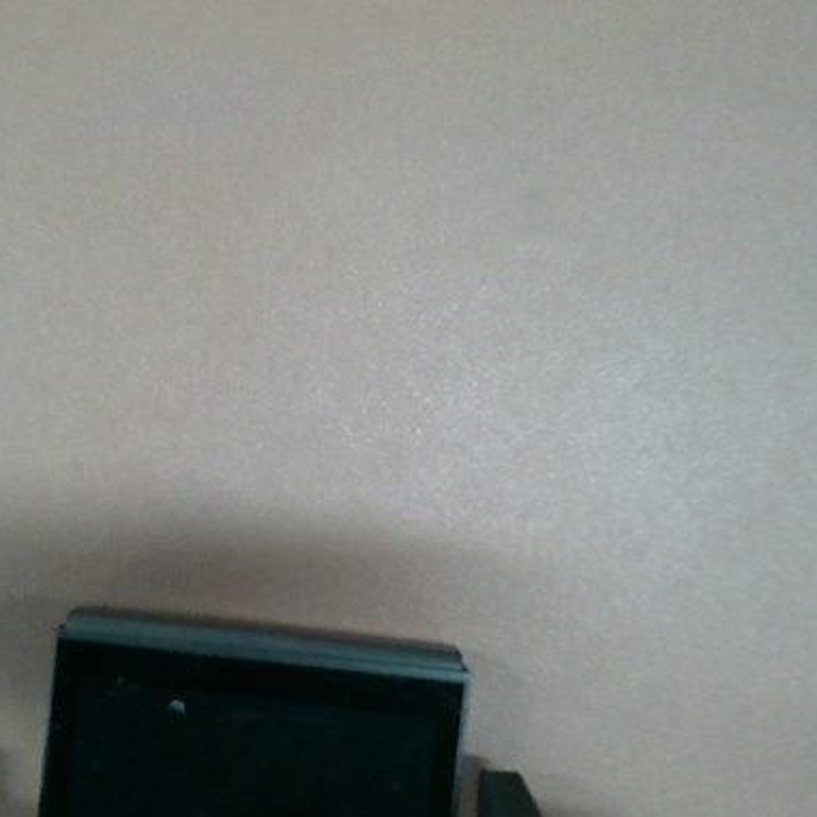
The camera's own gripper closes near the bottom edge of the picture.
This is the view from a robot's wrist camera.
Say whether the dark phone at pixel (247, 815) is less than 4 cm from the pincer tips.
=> yes
